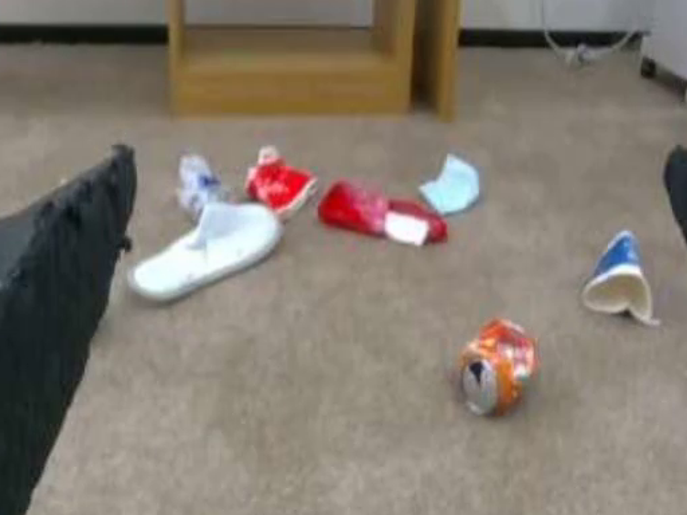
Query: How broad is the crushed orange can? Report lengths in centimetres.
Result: 8.4 centimetres
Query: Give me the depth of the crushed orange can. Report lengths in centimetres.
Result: 75.7 centimetres
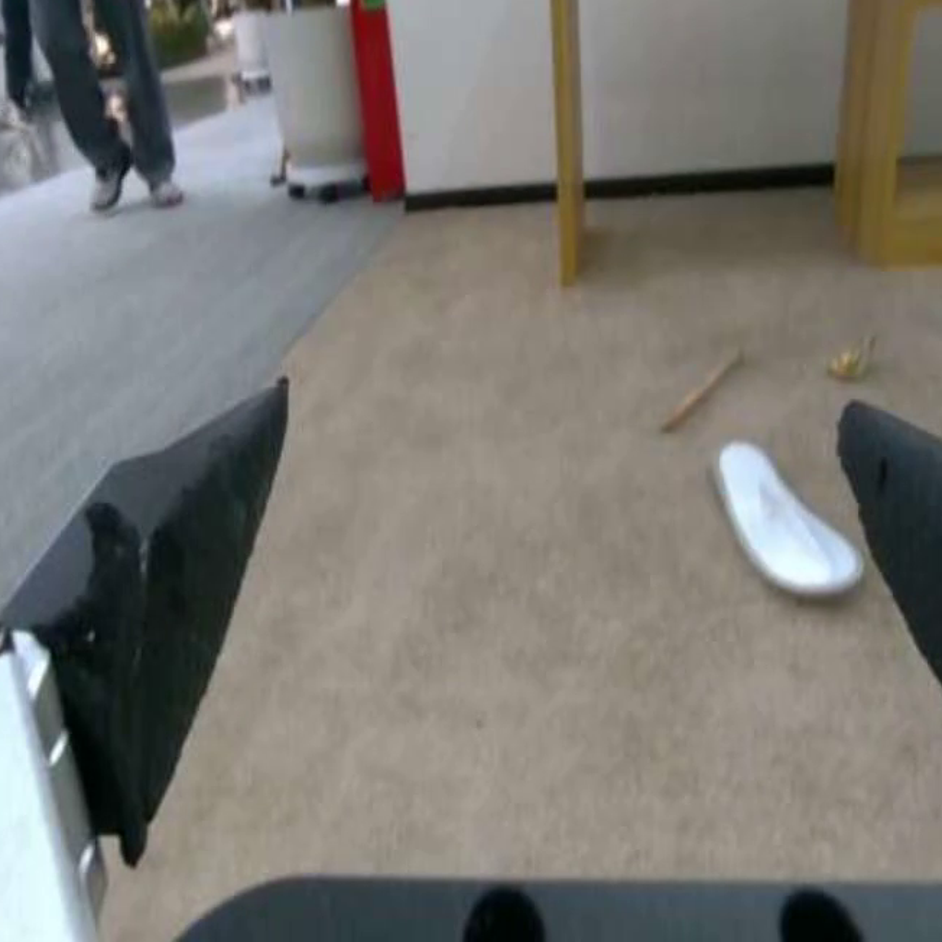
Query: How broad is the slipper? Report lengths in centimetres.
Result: 9.2 centimetres
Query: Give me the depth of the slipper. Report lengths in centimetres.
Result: 79.8 centimetres
